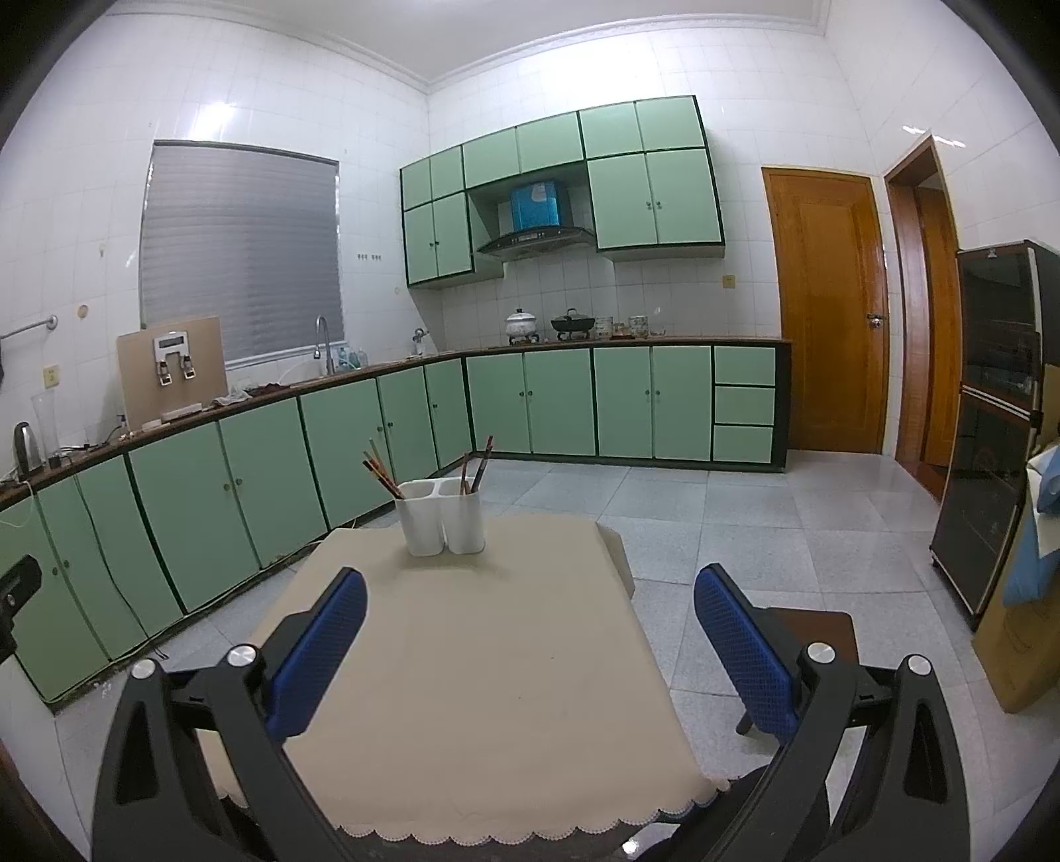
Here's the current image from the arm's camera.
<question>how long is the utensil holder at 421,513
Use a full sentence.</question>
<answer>A ruler laid along the utensil holder at 421,513 would read about 13.9 cm.</answer>
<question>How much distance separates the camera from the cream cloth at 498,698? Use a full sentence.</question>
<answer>From the viewpoint of this photo, the cream cloth at 498,698 is 39.6 cm away.</answer>
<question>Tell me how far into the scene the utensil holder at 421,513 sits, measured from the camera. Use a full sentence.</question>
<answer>Relative to the camera, the utensil holder at 421,513 sits at a depth of 67.7 cm.</answer>
